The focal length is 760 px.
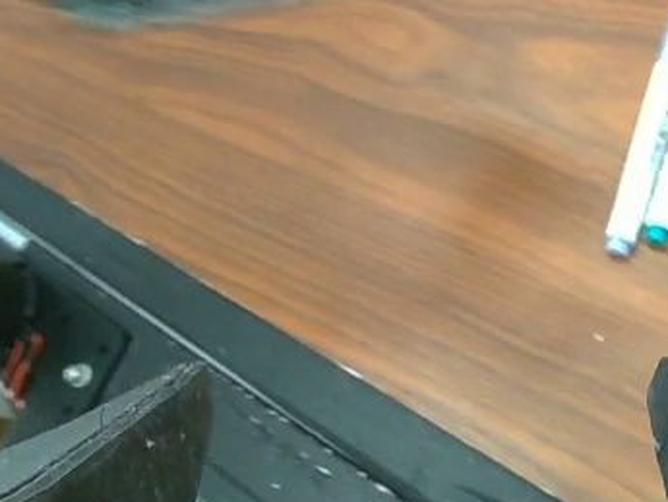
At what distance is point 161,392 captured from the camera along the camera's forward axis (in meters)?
0.129

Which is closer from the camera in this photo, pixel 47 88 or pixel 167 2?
pixel 167 2

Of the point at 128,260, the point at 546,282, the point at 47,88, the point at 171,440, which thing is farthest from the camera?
the point at 47,88

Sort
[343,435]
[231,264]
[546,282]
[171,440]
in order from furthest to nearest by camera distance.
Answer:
1. [231,264]
2. [343,435]
3. [546,282]
4. [171,440]

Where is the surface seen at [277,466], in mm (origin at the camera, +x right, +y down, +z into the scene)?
(-28, 108, 385)

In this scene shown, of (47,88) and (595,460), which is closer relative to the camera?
(595,460)

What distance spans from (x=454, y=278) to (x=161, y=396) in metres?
0.258

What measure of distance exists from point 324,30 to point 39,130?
236 mm

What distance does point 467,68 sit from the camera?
406mm

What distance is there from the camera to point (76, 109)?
56.2 centimetres

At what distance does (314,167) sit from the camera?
0.437m

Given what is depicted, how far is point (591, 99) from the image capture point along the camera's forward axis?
363mm

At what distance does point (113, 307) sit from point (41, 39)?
0.250 m

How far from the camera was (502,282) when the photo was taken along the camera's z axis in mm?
357

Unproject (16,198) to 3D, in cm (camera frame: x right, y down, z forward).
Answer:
(-22.0, -3.6, 56.6)

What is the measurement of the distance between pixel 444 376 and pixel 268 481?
106mm

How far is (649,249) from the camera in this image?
325 millimetres

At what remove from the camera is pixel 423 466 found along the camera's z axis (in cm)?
34.9

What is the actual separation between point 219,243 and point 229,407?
0.322ft

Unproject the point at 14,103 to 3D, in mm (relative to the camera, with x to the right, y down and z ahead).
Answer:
(-234, -108, 602)

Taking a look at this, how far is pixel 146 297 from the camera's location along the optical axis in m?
0.472

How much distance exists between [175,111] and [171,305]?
0.131 metres

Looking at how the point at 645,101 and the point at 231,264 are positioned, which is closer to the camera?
the point at 645,101
